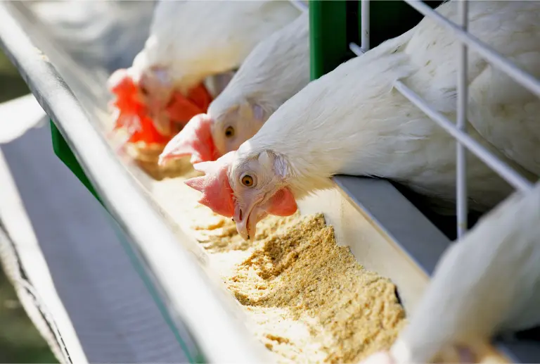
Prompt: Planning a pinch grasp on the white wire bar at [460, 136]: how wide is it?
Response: About 0.6 cm, judging by the image.

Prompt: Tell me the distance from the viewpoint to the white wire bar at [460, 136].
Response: About 83.1 cm from the camera.

